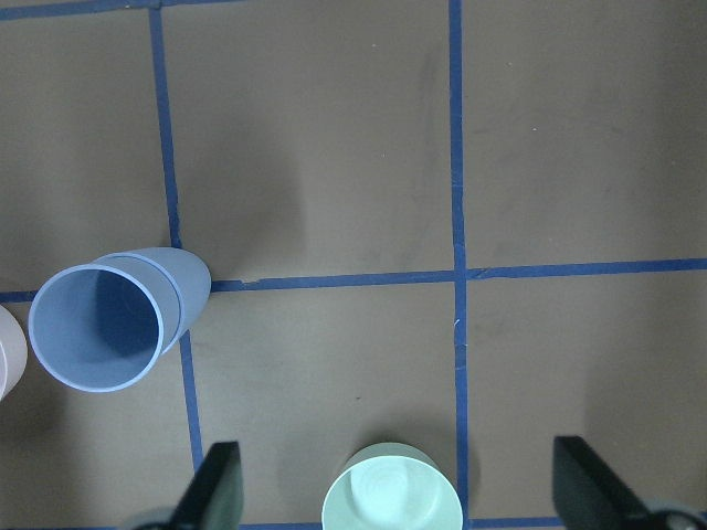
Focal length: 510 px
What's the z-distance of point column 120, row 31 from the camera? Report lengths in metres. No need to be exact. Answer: 0.42 metres
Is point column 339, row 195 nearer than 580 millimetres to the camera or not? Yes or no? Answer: yes
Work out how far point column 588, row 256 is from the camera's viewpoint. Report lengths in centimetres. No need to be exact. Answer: 43 centimetres
